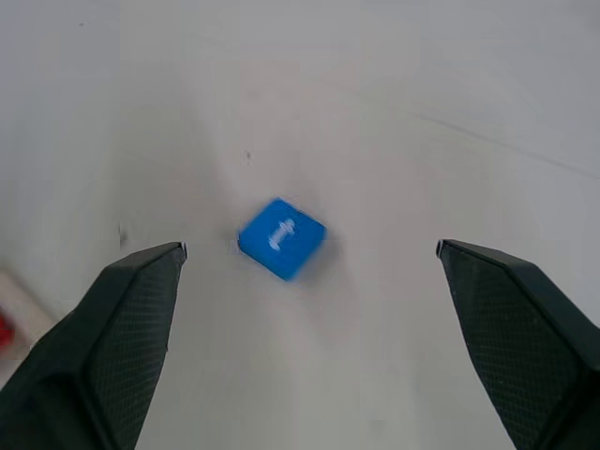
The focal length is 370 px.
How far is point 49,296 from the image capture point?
0.170 m

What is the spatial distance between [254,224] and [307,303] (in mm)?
47

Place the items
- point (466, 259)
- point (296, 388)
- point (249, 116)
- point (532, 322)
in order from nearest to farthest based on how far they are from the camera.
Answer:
1. point (532, 322)
2. point (466, 259)
3. point (296, 388)
4. point (249, 116)

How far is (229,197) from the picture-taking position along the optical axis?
0.211 metres

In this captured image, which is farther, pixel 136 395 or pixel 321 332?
pixel 321 332

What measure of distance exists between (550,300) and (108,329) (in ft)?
0.251

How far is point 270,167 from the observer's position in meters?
0.225

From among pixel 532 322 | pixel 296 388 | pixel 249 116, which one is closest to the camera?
pixel 532 322

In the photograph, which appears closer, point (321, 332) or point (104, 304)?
point (104, 304)

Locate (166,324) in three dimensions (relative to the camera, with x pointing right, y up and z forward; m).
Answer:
(-0.031, -0.024, 0.089)

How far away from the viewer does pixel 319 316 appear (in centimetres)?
17.8

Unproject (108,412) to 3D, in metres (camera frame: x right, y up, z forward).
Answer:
(-0.031, -0.031, 0.061)

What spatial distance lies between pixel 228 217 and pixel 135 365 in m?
0.137

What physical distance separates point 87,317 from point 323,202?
16.1cm

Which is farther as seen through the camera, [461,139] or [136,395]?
[461,139]

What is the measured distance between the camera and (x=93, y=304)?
65 mm

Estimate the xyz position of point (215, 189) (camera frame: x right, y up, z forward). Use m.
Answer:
(-0.046, 0.020, 0.213)

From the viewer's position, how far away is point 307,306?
0.181 m

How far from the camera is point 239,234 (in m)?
0.182

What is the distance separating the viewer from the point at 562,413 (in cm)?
5.9

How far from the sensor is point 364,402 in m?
0.155

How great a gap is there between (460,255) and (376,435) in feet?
0.310
